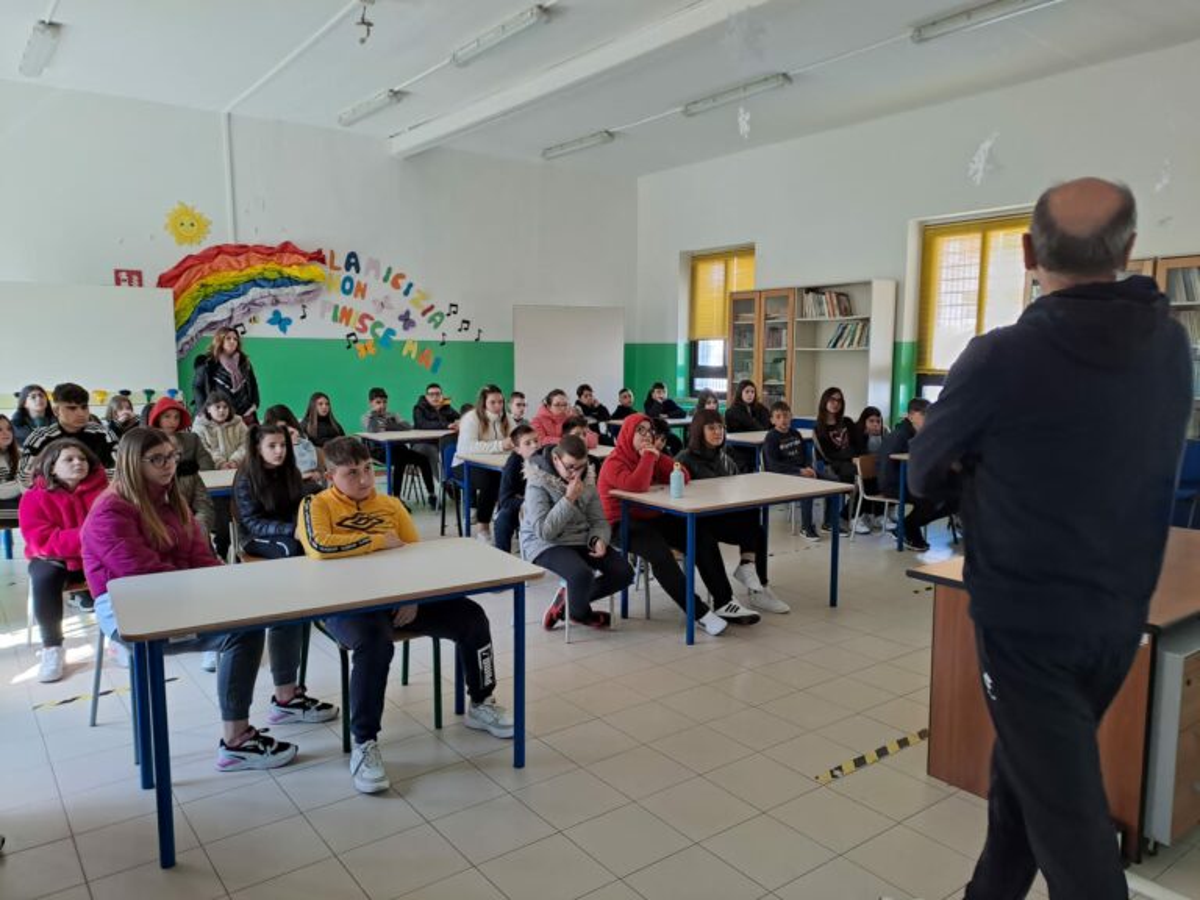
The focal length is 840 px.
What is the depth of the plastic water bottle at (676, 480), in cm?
430.5
